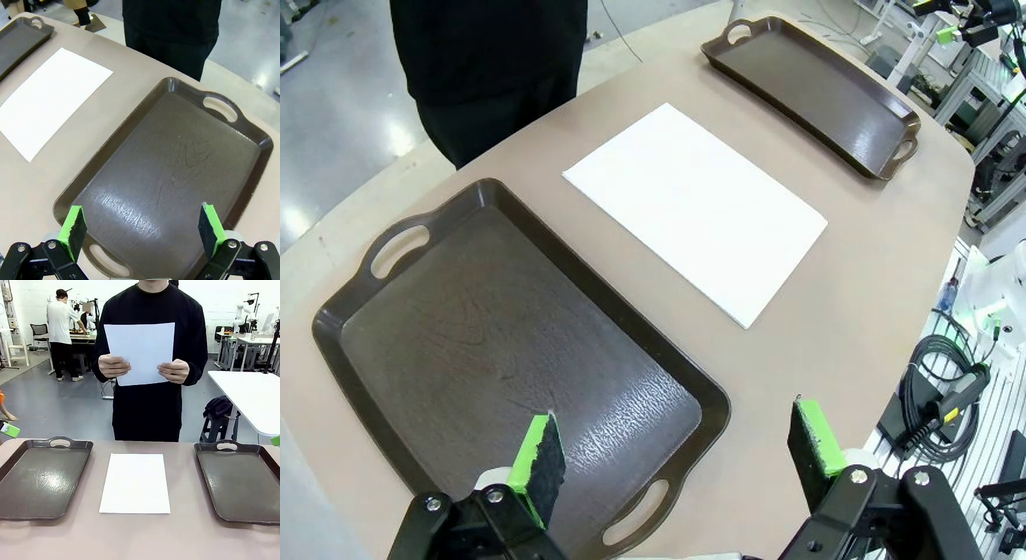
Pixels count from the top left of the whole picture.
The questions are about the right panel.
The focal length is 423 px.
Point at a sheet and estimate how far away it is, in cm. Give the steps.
Position in the image: (695, 211)
Edge pixels: (619, 134), (788, 276)
Apparent size = √((788 − 619)² + (276 − 134)²) = 221 px
True size ≈ 29.5 cm
Distance from the camera = focal length × true size / apparent size = 423 × 29.5 / 221 = 56.5 cm
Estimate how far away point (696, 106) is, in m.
0.616
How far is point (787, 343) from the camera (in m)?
0.471
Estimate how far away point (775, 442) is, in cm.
41.9
